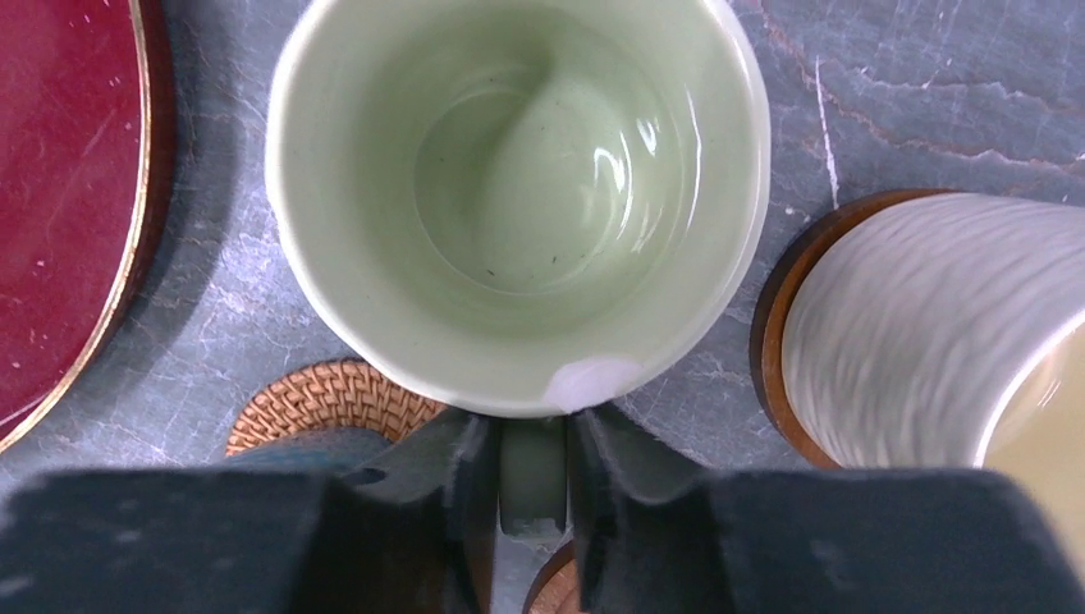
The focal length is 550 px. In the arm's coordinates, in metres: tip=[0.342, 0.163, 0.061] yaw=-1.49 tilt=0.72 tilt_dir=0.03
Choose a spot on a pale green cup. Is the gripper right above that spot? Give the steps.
Pale green cup: at (517, 141)
Where the gripper would land: (533, 371)
Error right in the image ≈ -0.003 m
Error up in the image ≈ 0.061 m
Image right, in the arm's axes = (cos(yaw), sin(yaw)) = (cos(-1.49), sin(-1.49)) = (0.081, -0.997)
Image up, in the arm's axes = (-sin(yaw), cos(yaw)) = (0.997, 0.081)
Move = error right × image right + error up × image up = -0.003 × (0.081, -0.997) + 0.061 × (0.997, 0.081) = (0.061, 0.008) m
Target = tip + move = (0.342, 0.163) + (0.061, 0.008) = (0.403, 0.171) m
Length of the move = √(0.061² + 0.008²) = 0.062 m
Lined up (within 0.02 m)? 0.062 ≥ 0.02, so no
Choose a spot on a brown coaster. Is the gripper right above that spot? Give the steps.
Brown coaster: at (337, 393)
Where the gripper would land: (533, 371)
Error right in the image ≈ -0.069 m
Error up in the image ≈ -0.021 m
Image right, in the arm's axes = (cos(yaw), sin(yaw)) = (cos(-1.49), sin(-1.49)) = (0.081, -0.997)
Image up, in the arm's axes = (-sin(yaw), cos(yaw)) = (0.997, 0.081)
Move = error right × image right + error up × image up = -0.069 × (0.081, -0.997) + (-0.021) × (0.997, 0.081) = (-0.027, 0.067) m
Target = tip + move = (0.342, 0.163) + (-0.027, 0.067) = (0.315, 0.230) m
Length of the move = √((-0.027)² + 0.067²) = 0.072 m
Lined up (within 0.02 m)? 0.072 ≥ 0.02, so no
